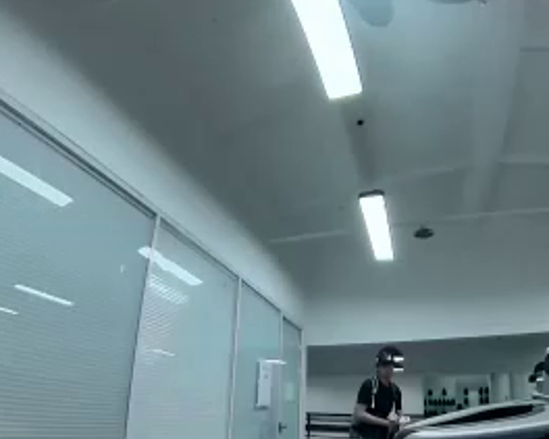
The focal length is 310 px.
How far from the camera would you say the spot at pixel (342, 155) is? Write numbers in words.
Three hundred fifty-four centimetres
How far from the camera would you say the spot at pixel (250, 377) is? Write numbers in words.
Two hundred seventy-three centimetres
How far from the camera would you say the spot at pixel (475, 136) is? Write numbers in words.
Three hundred twenty-six centimetres
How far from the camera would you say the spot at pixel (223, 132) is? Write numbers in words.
Three hundred twenty-three centimetres
